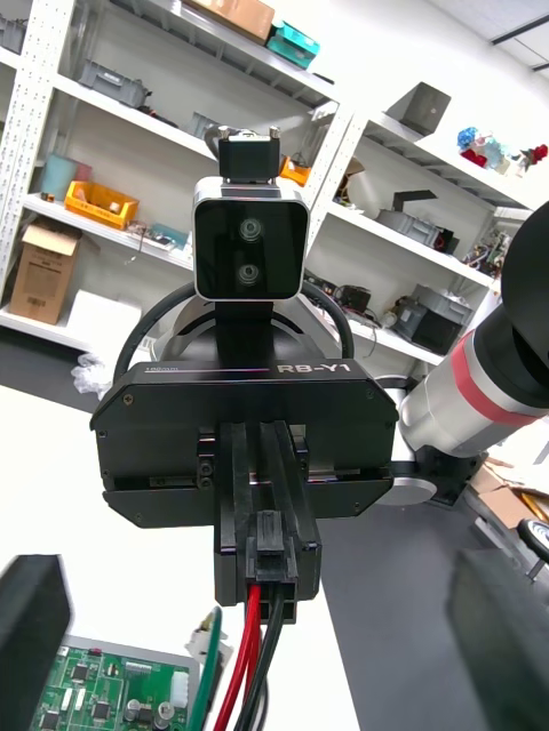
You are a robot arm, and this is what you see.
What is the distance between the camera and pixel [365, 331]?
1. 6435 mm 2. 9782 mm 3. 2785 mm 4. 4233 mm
3. 2785 mm

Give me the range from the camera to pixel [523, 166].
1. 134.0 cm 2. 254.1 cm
2. 254.1 cm

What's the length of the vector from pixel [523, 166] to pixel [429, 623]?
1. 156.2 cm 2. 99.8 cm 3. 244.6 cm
3. 244.6 cm

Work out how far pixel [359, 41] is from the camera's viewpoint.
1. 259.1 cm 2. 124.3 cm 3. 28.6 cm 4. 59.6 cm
1. 259.1 cm

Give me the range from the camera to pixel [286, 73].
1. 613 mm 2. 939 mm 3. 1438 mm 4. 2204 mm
4. 2204 mm

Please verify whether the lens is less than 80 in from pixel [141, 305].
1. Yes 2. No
2. No

